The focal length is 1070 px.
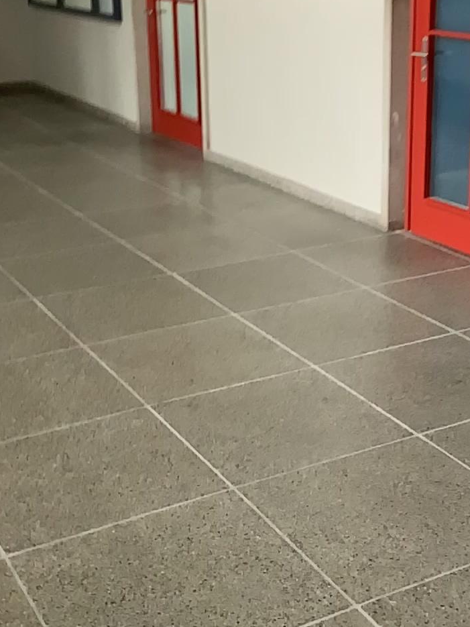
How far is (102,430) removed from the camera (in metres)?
3.66

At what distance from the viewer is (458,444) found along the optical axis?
3480 mm

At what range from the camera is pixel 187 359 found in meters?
4.20

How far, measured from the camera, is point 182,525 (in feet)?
10.1

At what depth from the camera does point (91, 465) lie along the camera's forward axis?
11.3 feet

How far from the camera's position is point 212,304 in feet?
15.6

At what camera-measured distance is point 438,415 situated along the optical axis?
3693 millimetres

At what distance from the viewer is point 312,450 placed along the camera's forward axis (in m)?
3.48
